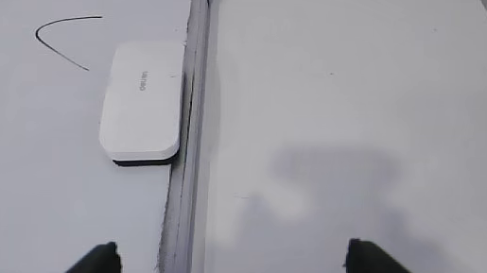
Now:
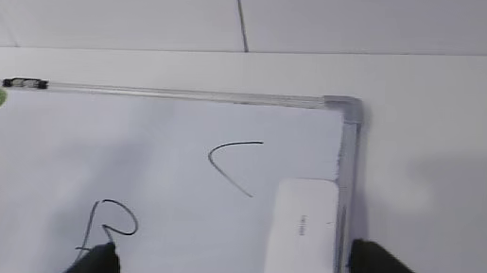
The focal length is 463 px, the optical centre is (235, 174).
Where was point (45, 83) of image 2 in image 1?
out of view
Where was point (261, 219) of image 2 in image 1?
[100, 90]
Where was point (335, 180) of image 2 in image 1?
[182, 44]
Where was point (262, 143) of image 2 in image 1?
[101, 17]
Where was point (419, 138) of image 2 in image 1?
[271, 6]
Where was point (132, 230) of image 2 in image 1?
out of view
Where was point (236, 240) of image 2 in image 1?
[70, 113]
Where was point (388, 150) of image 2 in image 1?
[240, 19]
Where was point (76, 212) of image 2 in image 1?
out of view
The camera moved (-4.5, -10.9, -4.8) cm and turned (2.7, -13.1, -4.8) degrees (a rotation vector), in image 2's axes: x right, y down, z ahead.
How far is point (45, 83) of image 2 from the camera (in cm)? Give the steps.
Same point in image 1: out of view, so can't triangulate
Estimated depth ≈ 70.0 cm
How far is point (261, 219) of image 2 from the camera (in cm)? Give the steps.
Same point in image 1: (100, 90)
Lens distortion: small
Corrected for the turn = (100, 90) rotated by (-2.7, 13.1, 4.8) degrees = (216, 109)
Disparity in y = 109 - 219 = -110 px
Pixels from centre = 109 - 174 = -65 px
Depth = (focal length · move down - pixels from centre · move ahead) / disparity = (463 · (-10.9) - (-65) · (-4.8)) / (-110) = (-5046.7 - 312) / (-110) = -5358.7 / (-110) = 48.7 cm
